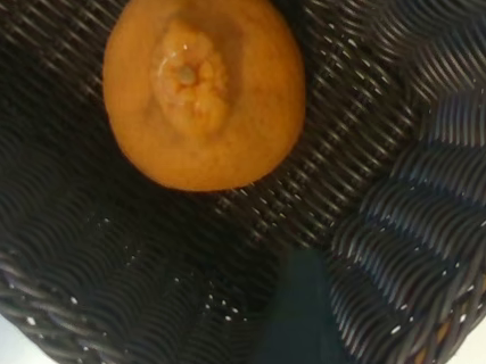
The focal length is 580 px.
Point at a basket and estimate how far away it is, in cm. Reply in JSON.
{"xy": [441, 162], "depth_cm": 27.8}
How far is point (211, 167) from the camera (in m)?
0.262
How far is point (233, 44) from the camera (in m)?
0.255
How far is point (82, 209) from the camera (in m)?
0.294
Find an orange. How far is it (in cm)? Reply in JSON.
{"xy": [205, 83], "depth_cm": 24.0}
